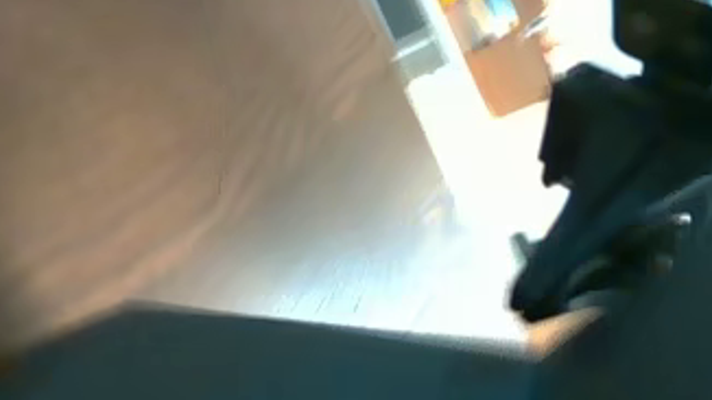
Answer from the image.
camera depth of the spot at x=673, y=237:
24.1 centimetres.
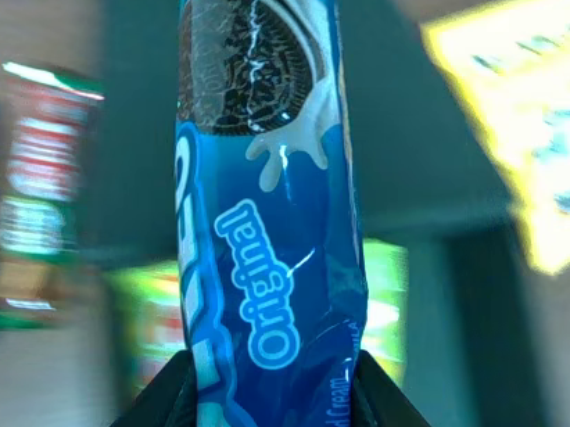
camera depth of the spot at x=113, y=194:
18.9 centimetres.
